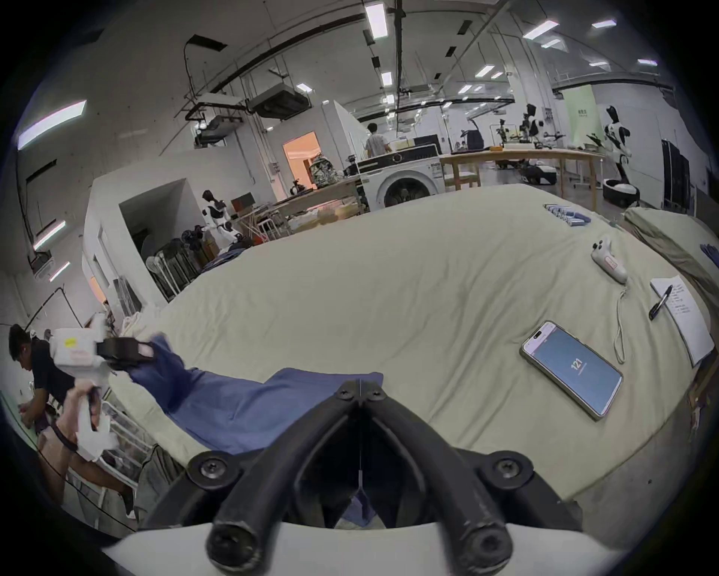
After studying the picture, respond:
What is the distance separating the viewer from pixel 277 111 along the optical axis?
4086mm

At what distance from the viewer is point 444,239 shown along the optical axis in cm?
54.0

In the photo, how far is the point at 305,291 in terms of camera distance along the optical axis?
52.8 centimetres

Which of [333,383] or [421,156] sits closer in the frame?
[333,383]

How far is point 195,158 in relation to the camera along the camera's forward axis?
3684 millimetres

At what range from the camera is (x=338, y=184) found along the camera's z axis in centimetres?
153.3

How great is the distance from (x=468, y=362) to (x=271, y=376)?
30.1 centimetres

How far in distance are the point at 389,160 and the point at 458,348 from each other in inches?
56.78

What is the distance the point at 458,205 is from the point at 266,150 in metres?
6.71

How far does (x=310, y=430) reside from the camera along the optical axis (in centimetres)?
7.7

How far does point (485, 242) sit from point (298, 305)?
48.2 centimetres

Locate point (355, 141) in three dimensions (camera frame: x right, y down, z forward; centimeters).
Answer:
(-12.5, -488.4, 605.3)

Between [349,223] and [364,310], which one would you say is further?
[349,223]

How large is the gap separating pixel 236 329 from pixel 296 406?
319mm

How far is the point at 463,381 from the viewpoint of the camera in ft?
0.73

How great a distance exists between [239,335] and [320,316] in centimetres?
21.8

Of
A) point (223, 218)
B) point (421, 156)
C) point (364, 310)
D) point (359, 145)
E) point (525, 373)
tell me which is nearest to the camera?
point (525, 373)

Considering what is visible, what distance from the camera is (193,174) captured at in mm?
3711

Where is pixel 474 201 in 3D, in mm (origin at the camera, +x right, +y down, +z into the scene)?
(477, -357, 751)

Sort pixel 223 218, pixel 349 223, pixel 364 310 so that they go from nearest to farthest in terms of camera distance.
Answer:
pixel 364 310 → pixel 349 223 → pixel 223 218

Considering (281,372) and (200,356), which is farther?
(200,356)

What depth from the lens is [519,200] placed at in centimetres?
64.6

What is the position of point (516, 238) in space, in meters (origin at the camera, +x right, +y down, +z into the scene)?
(0.392, -0.123, 0.429)
